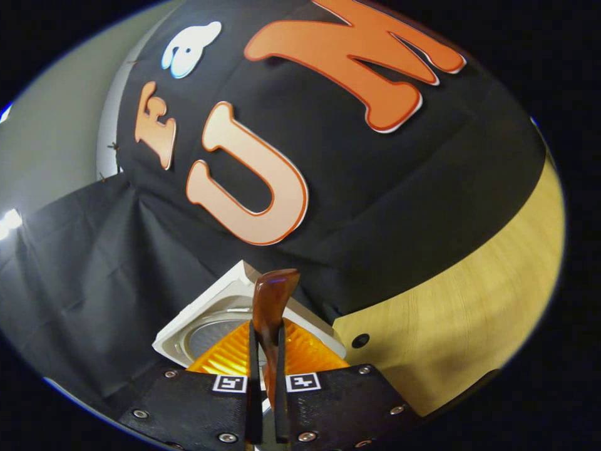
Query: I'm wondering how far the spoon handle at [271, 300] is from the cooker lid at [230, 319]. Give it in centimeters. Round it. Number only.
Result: 14
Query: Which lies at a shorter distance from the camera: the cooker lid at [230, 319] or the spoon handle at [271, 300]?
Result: spoon handle
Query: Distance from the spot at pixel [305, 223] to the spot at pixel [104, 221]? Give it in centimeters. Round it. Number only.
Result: 98
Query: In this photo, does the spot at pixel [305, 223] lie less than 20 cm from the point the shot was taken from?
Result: No
